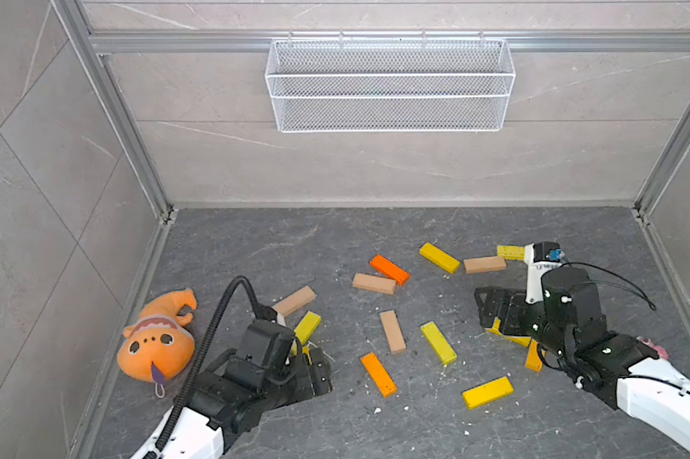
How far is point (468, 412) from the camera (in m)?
0.907
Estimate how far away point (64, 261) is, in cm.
90.2
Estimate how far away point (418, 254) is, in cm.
113.1
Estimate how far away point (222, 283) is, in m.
1.092
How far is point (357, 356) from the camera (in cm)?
97.8
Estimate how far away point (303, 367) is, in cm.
73.0
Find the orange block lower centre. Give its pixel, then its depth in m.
(382, 379), 0.937 m
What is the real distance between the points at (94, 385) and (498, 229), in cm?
91.9
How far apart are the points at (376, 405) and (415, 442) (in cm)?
9.3
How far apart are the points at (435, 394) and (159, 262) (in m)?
0.687
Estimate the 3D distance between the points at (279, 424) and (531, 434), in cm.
44.3
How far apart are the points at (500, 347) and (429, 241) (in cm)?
29.4
